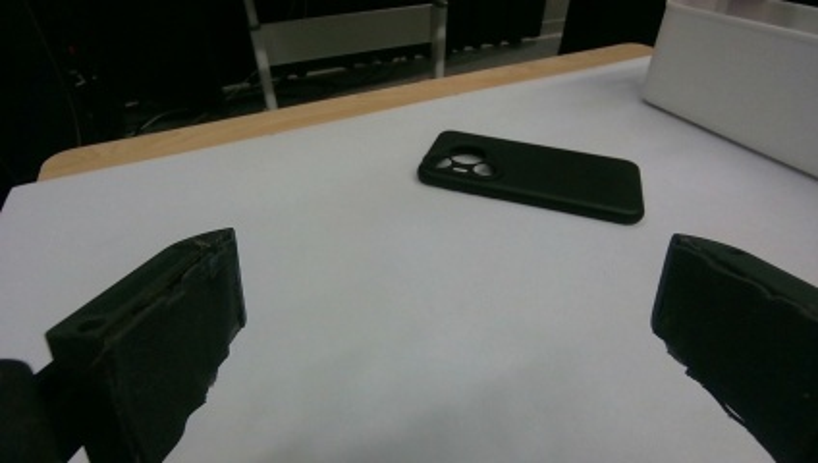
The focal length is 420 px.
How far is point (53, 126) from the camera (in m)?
1.118
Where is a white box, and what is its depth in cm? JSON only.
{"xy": [734, 62], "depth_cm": 34.9}
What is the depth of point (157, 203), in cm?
30.3
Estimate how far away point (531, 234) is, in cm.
28.0
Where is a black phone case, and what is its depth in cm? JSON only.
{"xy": [583, 184], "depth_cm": 30.7}
